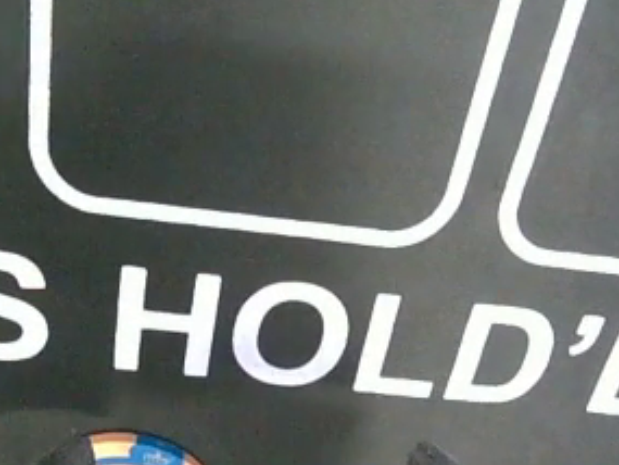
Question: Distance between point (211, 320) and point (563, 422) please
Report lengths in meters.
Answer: They're about 0.08 meters apart.

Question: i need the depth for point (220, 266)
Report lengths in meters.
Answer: Depth: 0.15 meters.

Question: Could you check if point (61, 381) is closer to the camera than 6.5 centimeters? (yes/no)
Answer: no

